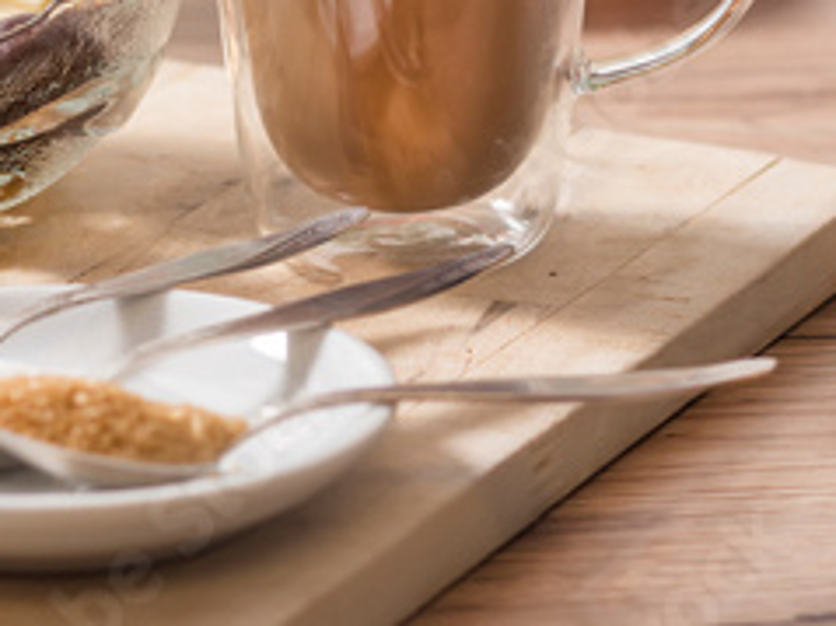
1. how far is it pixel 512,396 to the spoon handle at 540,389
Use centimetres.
0.5 cm
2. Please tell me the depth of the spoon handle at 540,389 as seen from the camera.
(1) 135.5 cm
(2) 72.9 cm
(2)
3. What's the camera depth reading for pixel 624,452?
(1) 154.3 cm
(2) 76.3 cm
(2)
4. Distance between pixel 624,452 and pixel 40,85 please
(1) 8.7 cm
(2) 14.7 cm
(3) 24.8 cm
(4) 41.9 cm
(2)
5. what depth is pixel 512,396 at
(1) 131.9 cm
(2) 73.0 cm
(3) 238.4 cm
(2)
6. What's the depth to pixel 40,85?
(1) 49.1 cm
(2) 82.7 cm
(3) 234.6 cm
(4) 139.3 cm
(2)
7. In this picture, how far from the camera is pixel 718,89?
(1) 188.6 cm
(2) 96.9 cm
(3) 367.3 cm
(2)
